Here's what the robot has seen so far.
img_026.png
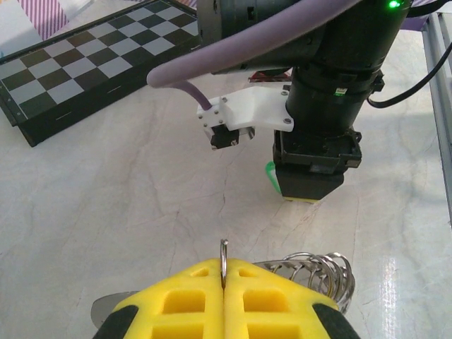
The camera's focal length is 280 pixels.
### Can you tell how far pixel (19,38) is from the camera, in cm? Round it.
53 cm

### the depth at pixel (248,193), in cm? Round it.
32 cm

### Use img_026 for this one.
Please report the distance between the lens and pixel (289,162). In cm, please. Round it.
21 cm

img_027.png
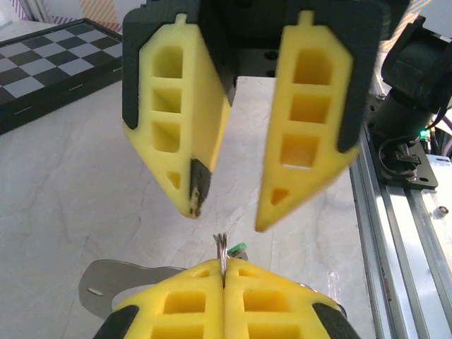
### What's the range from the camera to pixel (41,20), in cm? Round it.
68 cm

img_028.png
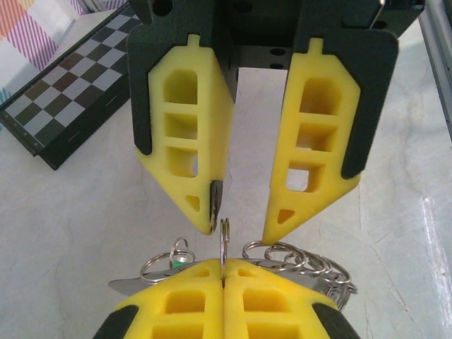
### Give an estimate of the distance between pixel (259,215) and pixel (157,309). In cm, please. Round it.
25 cm

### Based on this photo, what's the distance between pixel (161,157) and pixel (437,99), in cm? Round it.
36 cm

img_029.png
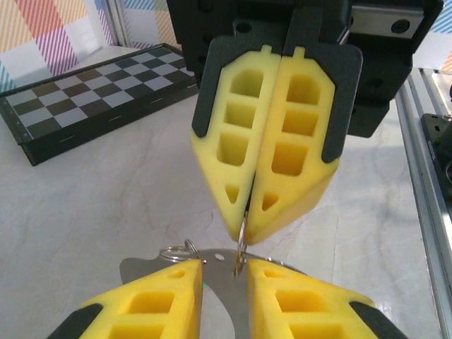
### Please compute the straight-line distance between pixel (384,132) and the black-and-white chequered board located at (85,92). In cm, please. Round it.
51 cm

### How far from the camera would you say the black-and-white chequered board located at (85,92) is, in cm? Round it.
48 cm

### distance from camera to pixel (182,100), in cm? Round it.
53 cm

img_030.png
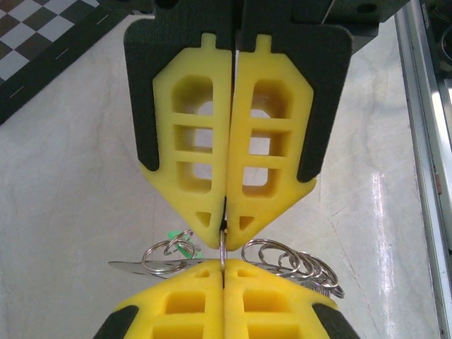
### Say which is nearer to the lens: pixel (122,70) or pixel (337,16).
Pixel (337,16)

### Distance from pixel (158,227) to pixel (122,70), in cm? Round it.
24 cm

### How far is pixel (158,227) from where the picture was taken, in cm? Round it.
29 cm

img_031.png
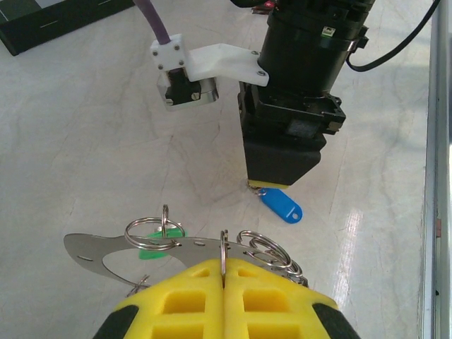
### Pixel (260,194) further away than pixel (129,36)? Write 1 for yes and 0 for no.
0

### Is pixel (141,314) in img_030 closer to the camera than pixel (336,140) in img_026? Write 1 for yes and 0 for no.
1

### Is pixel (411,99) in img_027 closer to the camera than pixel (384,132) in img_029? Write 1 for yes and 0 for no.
1

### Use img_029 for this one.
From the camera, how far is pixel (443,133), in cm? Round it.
40 cm

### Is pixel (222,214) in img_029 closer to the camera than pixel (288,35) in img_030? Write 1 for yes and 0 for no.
0

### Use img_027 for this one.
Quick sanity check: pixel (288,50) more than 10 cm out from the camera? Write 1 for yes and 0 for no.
0

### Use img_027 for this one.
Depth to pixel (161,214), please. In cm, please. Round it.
30 cm

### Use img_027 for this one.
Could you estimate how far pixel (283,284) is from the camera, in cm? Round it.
7 cm

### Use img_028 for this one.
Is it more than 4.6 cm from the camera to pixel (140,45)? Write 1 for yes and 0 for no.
1

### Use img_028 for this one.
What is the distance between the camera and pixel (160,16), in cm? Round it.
8 cm

